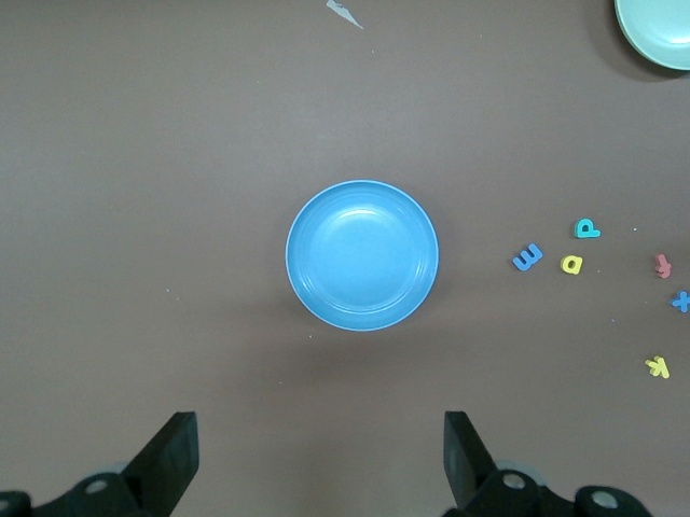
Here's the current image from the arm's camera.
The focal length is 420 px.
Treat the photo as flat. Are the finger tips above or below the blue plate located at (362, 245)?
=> below
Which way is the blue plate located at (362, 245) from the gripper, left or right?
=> right
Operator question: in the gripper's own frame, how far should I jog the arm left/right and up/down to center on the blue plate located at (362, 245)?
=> 29 millimetres to the right / 52 millimetres up
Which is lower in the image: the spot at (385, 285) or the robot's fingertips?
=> the robot's fingertips
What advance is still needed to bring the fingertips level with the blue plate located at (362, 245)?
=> 397 millimetres
